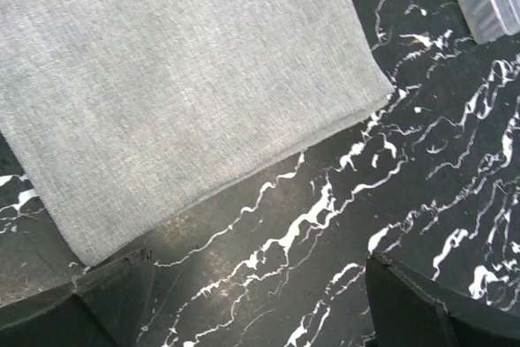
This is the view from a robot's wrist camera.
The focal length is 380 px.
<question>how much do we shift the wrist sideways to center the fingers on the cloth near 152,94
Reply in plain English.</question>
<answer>I need to move sideways to line up with the cloth near 152,94, and the move is 6.8 centimetres left.</answer>
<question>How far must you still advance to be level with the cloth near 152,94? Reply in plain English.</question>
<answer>Ignoring sideways offset, the cloth near 152,94 is ahead of the fingertips along the gripper's axis by 12.9 centimetres.</answer>
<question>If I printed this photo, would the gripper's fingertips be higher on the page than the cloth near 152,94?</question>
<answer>No.</answer>
